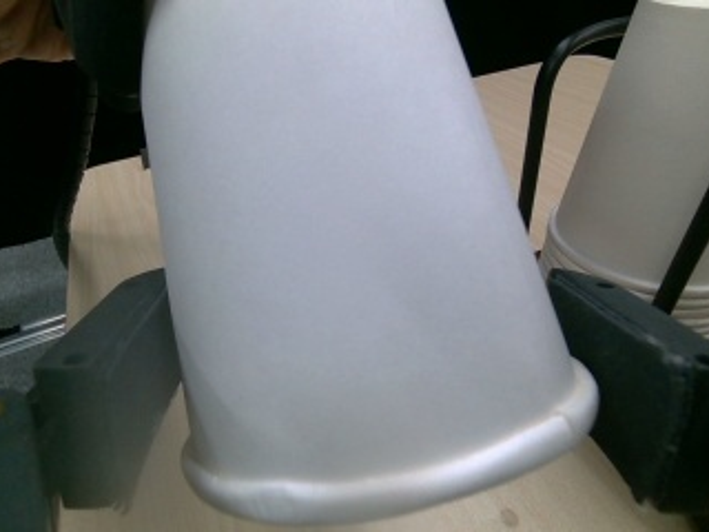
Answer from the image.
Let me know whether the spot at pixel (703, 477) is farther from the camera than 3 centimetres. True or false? True
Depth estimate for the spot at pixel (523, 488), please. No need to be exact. 18 centimetres
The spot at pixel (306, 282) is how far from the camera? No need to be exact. 6 centimetres
